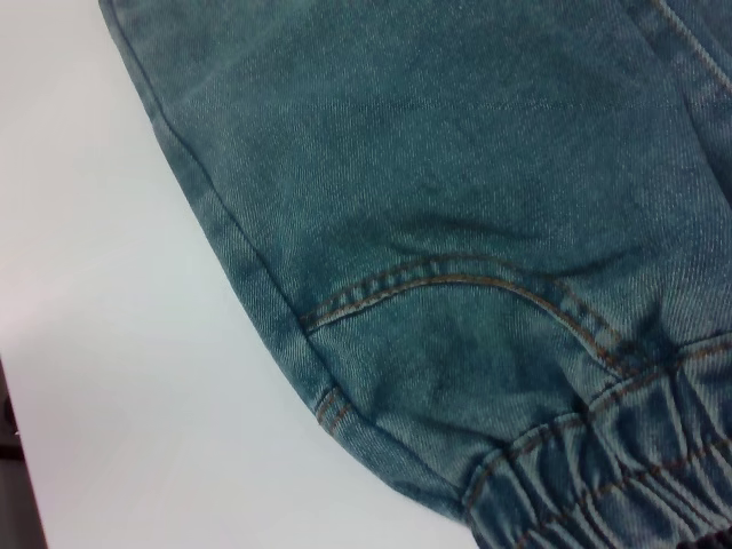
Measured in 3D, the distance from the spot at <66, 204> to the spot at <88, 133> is 3.3 centimetres.
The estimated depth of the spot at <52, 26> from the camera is 33.3 centimetres.
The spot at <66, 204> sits 29.7 centimetres from the camera.
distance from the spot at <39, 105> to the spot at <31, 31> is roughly 4.5 centimetres
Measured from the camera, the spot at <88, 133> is 30.5 centimetres away.
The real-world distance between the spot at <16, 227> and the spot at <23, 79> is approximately 7.7 centimetres.
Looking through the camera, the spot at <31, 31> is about 33.7 centimetres away.
